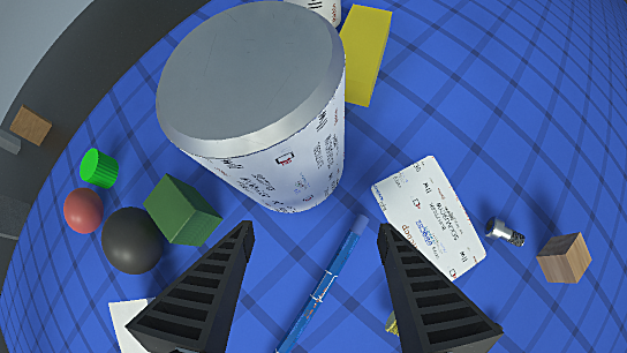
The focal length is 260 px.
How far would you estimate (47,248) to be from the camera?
18.8 cm

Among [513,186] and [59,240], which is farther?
[59,240]

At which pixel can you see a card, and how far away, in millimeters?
(430, 217), 162 millimeters

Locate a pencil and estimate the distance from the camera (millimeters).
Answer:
(320, 290), 149 millimeters

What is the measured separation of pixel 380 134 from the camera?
184 millimetres

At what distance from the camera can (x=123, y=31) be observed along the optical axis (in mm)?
1578

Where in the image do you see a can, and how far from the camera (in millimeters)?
(261, 102), 73 millimeters

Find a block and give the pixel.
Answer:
(181, 212)

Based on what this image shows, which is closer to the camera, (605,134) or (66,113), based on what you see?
(605,134)

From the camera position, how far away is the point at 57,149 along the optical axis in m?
1.289

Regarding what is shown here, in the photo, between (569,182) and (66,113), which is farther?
(66,113)

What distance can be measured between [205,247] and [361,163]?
0.421 feet

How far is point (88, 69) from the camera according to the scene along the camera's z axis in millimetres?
1508

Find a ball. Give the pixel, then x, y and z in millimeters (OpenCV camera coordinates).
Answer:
(131, 240), at (-118, 42, 135)

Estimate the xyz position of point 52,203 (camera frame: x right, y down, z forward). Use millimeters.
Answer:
(-331, 36, 205)

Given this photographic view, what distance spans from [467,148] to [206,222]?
0.197m

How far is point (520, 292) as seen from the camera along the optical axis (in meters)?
0.136

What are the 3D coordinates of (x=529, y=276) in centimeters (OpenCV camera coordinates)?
(16.6, 7.8, 13.8)

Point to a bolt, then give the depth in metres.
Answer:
(503, 232), 0.141 metres

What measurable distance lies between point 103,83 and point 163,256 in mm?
2051

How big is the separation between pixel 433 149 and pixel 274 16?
0.145 m

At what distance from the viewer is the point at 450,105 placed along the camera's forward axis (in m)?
0.186

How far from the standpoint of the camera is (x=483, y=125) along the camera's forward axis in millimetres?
178
